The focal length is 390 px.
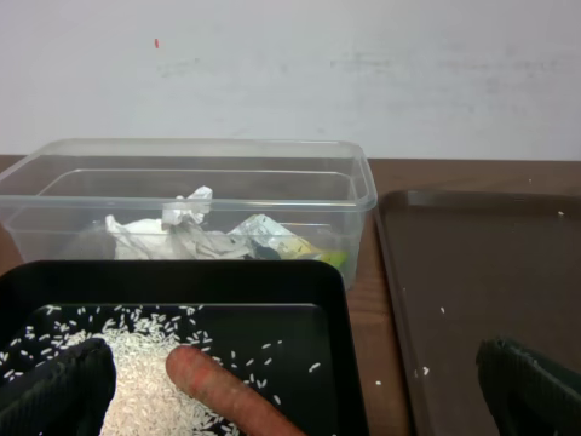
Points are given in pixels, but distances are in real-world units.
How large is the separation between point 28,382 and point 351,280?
299 millimetres

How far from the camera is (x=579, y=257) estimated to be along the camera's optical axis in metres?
0.395

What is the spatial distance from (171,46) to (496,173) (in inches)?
19.37

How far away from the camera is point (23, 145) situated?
2.033 feet

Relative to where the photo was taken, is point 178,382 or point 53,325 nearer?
point 178,382

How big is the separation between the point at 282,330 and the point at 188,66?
40.7 cm

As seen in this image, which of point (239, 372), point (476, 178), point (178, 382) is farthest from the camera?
point (476, 178)

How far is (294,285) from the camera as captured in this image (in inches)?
13.12

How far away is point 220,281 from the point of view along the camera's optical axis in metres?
0.331

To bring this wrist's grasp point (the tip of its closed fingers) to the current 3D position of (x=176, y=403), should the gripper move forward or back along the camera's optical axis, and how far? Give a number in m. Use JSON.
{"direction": "forward", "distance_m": 0.162}

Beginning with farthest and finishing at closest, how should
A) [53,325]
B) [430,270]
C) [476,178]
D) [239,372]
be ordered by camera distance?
[476,178] > [430,270] > [53,325] > [239,372]

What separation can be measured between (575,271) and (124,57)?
0.603 metres

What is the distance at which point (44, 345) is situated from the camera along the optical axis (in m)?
0.300

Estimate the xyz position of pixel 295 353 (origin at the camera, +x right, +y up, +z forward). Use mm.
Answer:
(4, -101, 295)

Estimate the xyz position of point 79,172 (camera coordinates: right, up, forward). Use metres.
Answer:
(-0.229, 0.049, 0.426)

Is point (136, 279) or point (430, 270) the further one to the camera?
point (430, 270)

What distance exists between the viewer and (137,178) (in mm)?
427

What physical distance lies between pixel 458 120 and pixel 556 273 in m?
0.283

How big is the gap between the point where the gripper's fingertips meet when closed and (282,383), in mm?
195

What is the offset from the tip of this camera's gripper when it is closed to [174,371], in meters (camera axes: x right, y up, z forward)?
(-0.076, -0.066, 0.161)

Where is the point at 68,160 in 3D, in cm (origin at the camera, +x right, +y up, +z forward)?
(-23.8, 6.2, 42.1)

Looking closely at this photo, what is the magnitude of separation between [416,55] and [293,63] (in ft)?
0.554

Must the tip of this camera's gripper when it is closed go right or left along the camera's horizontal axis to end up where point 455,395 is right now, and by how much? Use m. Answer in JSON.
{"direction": "right", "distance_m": 0.113}

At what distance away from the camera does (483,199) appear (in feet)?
1.607

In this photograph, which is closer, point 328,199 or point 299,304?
point 299,304

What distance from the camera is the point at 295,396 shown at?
0.263 meters

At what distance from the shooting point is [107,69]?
21.89 inches
